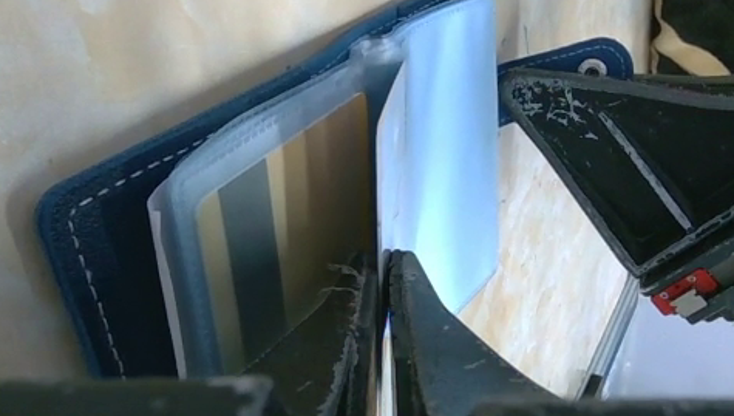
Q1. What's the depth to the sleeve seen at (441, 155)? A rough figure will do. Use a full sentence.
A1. The sleeve seen at (441, 155) sits 7 inches from the camera.

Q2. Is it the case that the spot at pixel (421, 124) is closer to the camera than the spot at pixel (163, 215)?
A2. Nope

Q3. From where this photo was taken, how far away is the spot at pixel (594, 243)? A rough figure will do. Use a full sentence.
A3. The spot at pixel (594, 243) lies at roughly 19 inches from the camera.

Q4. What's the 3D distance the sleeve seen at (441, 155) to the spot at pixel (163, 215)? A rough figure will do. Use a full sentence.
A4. Measured point to point, the sleeve seen at (441, 155) and the spot at pixel (163, 215) are 4 inches apart.

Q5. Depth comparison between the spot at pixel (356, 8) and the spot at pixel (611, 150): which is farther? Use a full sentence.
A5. In this photo, of the spot at pixel (356, 8) and the spot at pixel (611, 150), the more distant one is the spot at pixel (611, 150).

